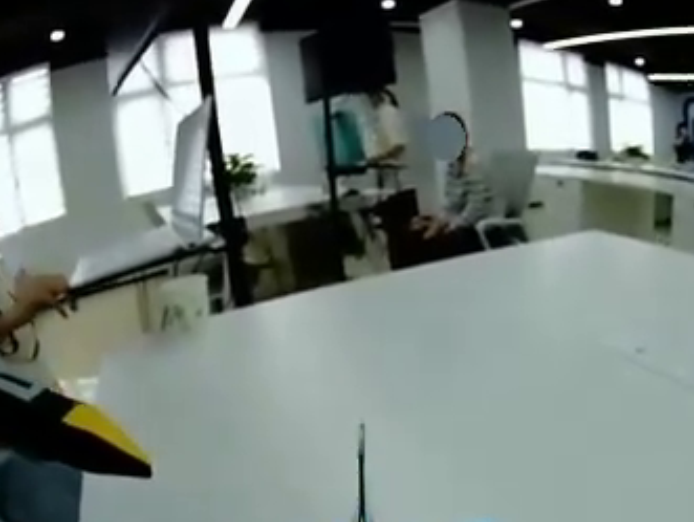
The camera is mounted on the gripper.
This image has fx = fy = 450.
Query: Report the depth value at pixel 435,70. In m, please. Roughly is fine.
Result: 3.97 m
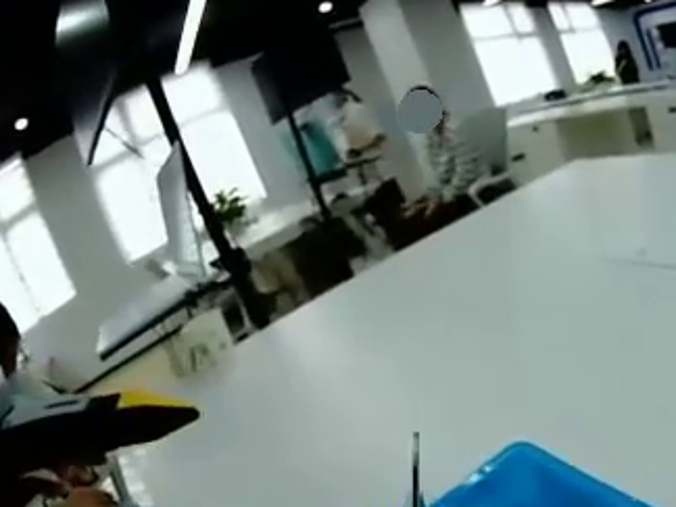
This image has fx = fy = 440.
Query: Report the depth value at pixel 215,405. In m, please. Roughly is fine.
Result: 0.53 m
